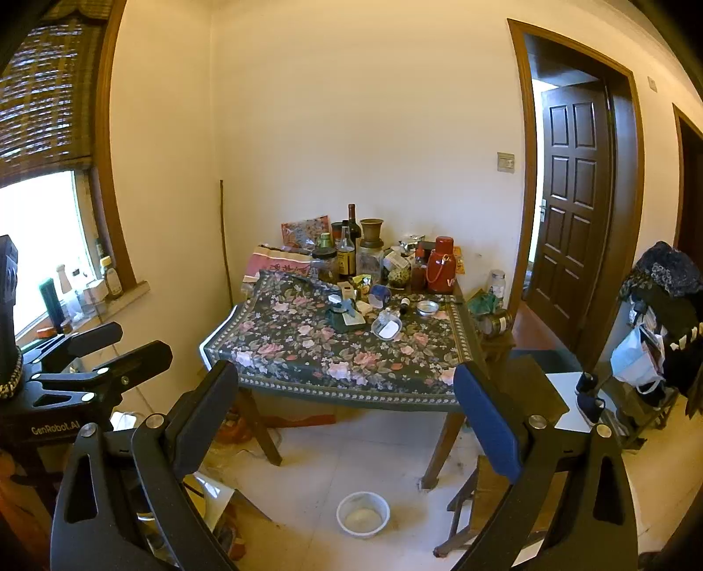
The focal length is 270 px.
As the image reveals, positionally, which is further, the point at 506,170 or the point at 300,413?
the point at 300,413

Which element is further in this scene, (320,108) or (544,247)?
(544,247)

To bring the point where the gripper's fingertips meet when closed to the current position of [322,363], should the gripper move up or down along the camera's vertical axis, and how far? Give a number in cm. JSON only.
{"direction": "down", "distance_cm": 13.7}

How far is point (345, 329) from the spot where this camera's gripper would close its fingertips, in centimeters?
62.3

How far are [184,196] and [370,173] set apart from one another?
865 millimetres

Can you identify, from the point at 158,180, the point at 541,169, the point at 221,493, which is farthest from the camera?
the point at 541,169

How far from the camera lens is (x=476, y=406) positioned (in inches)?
3.51

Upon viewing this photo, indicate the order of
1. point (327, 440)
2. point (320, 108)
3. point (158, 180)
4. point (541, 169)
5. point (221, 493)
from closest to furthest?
1. point (221, 493)
2. point (158, 180)
3. point (320, 108)
4. point (327, 440)
5. point (541, 169)

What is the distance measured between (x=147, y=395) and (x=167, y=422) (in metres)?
1.18

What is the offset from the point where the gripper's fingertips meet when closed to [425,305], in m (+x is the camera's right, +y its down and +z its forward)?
(0.261, 0.009, 0.702)

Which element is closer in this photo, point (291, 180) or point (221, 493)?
point (221, 493)

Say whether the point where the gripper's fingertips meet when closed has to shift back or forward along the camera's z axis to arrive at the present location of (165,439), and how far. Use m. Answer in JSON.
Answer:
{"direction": "back", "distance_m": 0.069}

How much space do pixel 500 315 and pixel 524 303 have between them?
4.803ft

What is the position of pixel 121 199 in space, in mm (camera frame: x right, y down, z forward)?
(-829, -343, 714)

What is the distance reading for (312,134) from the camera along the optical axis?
42.36 inches

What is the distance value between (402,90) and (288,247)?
2.822ft

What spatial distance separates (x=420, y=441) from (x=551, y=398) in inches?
25.50

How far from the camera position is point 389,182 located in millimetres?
1108

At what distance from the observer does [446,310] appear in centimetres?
80.7

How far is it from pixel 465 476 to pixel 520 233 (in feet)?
3.71

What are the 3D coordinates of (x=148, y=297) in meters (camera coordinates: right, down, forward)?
(-0.804, 0.027, 0.910)

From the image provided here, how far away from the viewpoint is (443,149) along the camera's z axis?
983 mm

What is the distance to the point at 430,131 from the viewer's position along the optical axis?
0.96 m

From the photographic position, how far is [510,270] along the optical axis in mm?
1133

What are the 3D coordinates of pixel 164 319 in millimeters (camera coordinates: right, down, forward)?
(-789, 128, 1004)

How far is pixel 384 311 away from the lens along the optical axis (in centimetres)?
77.0

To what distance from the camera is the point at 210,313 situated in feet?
4.33
